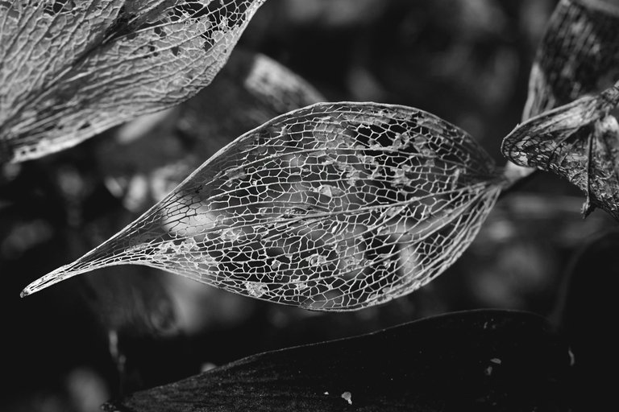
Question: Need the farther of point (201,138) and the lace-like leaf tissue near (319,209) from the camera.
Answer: Point (201,138).

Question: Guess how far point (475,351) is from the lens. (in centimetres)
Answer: 15.3 centimetres.

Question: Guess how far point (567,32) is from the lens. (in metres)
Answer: 0.181 metres.

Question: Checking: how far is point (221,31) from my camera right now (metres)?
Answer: 0.153 metres.

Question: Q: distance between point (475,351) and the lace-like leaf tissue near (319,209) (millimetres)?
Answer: 32 millimetres.

